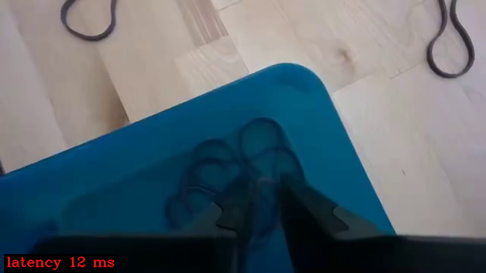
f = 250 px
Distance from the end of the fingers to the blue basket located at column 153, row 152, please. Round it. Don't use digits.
five centimetres
